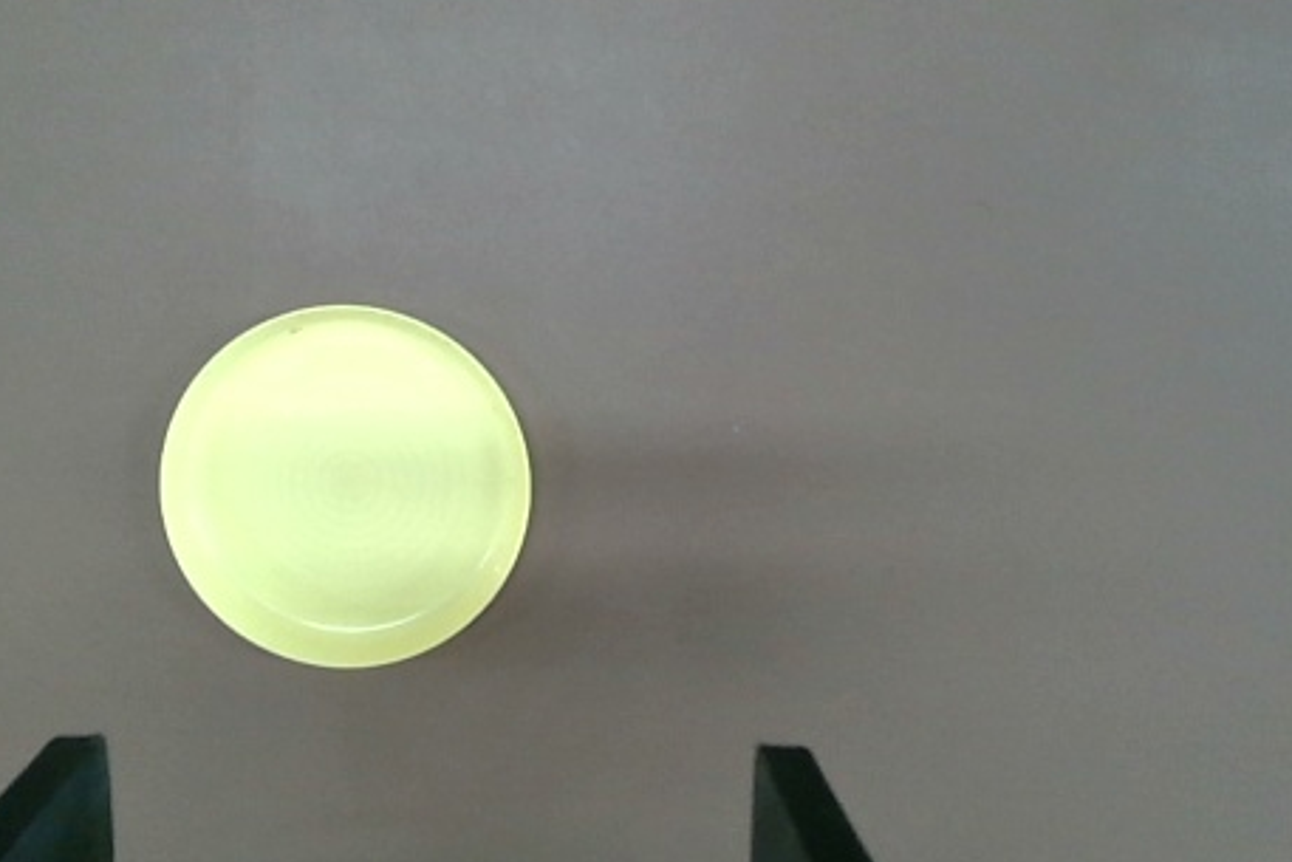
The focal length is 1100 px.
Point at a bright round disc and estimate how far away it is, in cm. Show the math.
Position in the image: (346, 470)
Edge pixels: (162, 486), (530, 486)
Apparent size = 530 - 162 = 368 px
Actual size ≈ 18.6 cm
Distance = focal length × actual size / apparent size = 1100 × 18.6 / 368 = 55.6 cm
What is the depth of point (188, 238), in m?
0.553
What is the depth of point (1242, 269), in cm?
56.1
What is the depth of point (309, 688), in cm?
57.6
